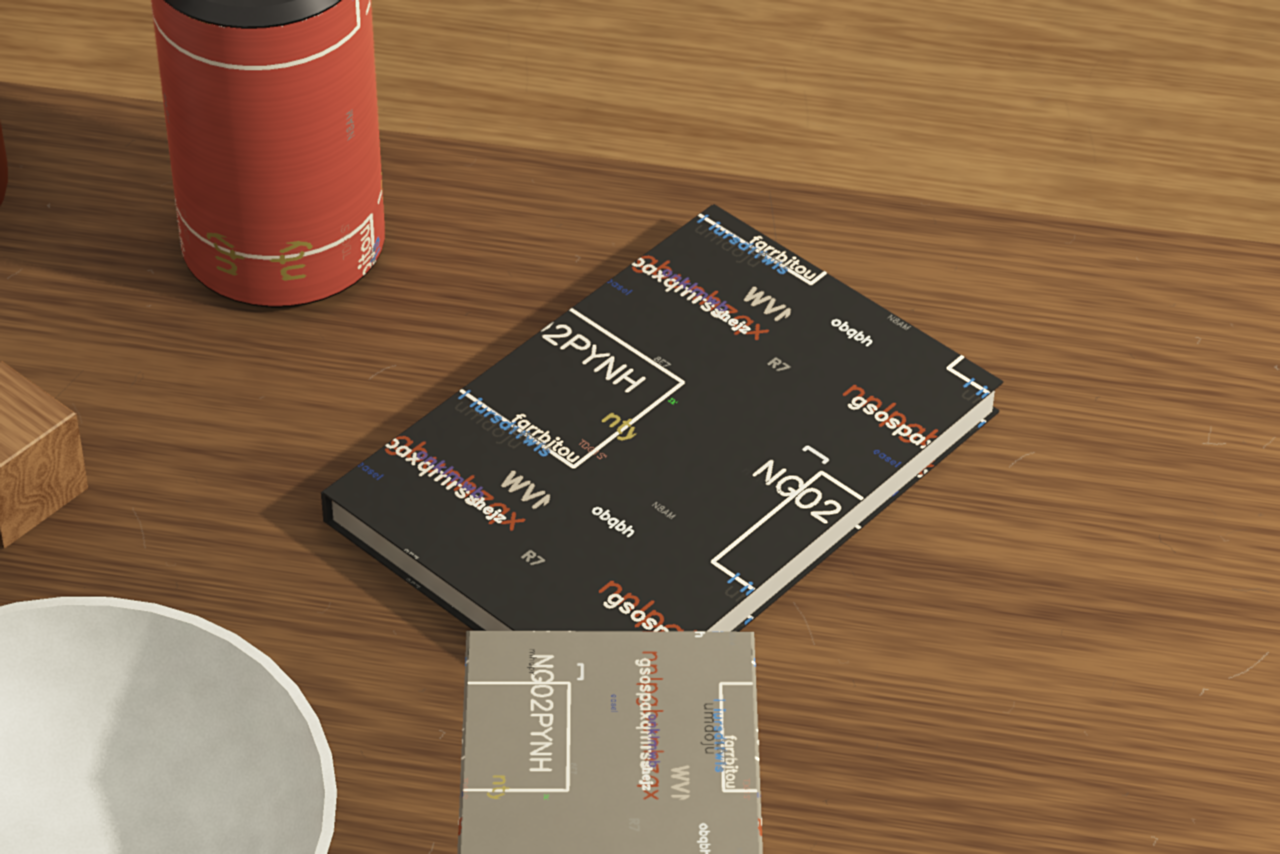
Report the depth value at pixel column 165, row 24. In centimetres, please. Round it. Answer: 97
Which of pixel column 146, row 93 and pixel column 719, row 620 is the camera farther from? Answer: pixel column 146, row 93
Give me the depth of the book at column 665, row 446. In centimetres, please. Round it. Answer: 98
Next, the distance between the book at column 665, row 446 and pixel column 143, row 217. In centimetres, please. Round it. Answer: 21
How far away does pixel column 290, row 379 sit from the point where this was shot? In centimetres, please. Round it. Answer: 102
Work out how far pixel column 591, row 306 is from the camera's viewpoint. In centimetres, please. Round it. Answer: 103
